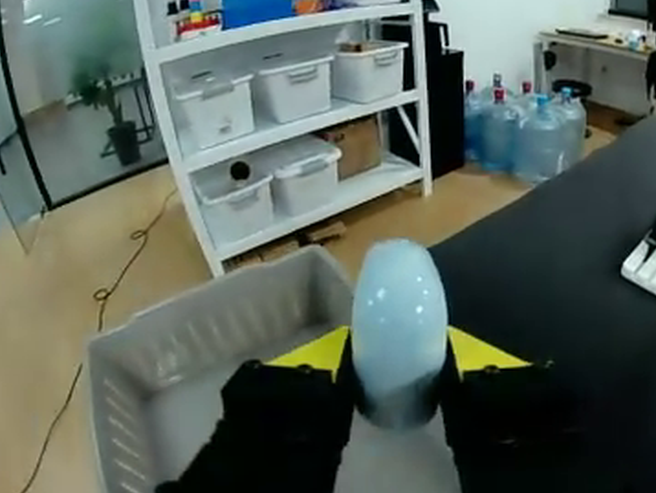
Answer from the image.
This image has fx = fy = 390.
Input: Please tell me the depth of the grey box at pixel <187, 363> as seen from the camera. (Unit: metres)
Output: The grey box at pixel <187, 363> is at a depth of 0.339 metres.
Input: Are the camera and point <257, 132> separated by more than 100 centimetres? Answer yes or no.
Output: Yes
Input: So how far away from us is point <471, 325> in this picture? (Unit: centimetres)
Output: Seen from the camera, point <471, 325> lies at a depth of 34.0 centimetres.
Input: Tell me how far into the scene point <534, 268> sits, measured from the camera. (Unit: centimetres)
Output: The camera sees point <534, 268> at a depth of 38.0 centimetres.
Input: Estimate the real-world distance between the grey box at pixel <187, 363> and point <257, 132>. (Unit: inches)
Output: Between the grey box at pixel <187, 363> and point <257, 132>, the distance is 48.4 inches.
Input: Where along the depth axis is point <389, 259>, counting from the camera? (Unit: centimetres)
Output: From where the picture was taken, point <389, 259> is about 9.9 centimetres away.
